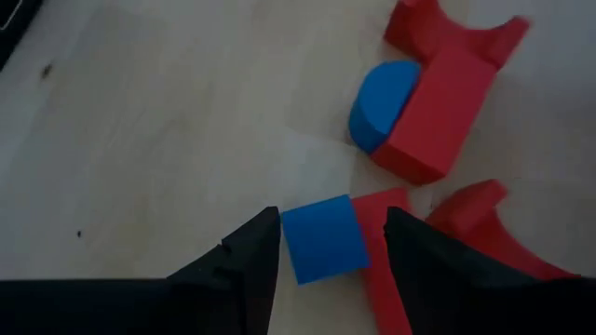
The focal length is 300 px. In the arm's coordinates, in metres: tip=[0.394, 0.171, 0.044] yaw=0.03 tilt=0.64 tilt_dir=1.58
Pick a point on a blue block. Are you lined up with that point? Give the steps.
Blue block: at (324, 238)
Where the gripper would land if lowered vertically: (324, 224)
Gap right in the image ≈ 0.000 m
Gap up in the image ≈ -0.006 m
Image right, in the arm's axes = (cos(yaw), sin(yaw)) = (cos(0.03), sin(0.03)) = (1.000, 0.030)
Image up, in the arm's axes = (-sin(yaw), cos(yaw)) = (-0.030, 1.000)
Move = gap right × image right + gap up × image up = 0.000 × (1.000, 0.030) + (-0.006) × (-0.030, 1.000) = (0.000, -0.006) m
Goal = tip + move = (0.394, 0.171) + (0.000, -0.006) = (0.394, 0.165) m
Length of the move = √(0.000² + (-0.006)²) = 0.006 m
Lined up (within 0.02 m)? 0.006 < 0.02, so yes
